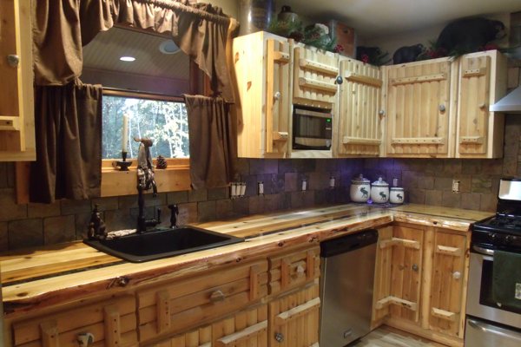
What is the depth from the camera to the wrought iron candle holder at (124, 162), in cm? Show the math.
Opposite edges: (123, 151), (123, 170)
Actual size across the line of sight ≈ 11.3 cm
Size in the image = 170 − 151 = 19 px
Focal length ≈ 380 px
Depth = focal length × actual size ÷ size in the image = 380 × 11.3 ÷ 19 = 226.0 cm
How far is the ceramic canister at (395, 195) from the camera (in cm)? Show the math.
Opposite edges: (397, 186), (397, 204)
Actual size across the line of sight ≈ 16.2 cm
Size in the image = 204 − 186 = 18 px
Depth = focal length × actual size ÷ size in the image = 380 × 16.2 ÷ 18 = 342.0 cm
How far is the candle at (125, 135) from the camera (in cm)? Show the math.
Opposite edges: (126, 114), (124, 152)
Actual size across the line of sight ≈ 21.2 cm
Size in the image = √((126 − 124)² + (152 − 114)²) = 38 px
Depth = focal length × actual size ÷ size in the image = 380 × 21.2 ÷ 38 = 212.0 cm
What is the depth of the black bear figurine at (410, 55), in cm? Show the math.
Opposite edges: (392, 56), (424, 51)
Actual size across the line of sight ≈ 29.5 cm
Size in the image = √((424 − 392)² + (56 − 51)²) = 32 px
Depth = focal length × actual size ÷ size in the image = 380 × 29.5 ÷ 32 = 350.3 cm
